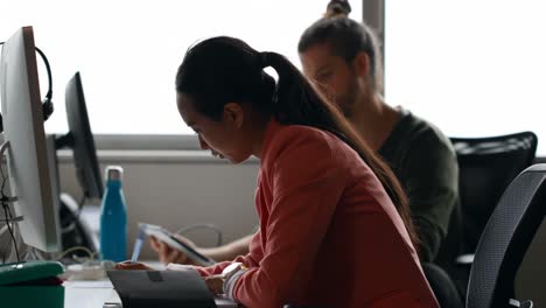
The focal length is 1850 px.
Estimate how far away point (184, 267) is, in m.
4.507
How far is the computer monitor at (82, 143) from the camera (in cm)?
515.6
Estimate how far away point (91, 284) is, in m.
4.829
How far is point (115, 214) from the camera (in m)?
5.169
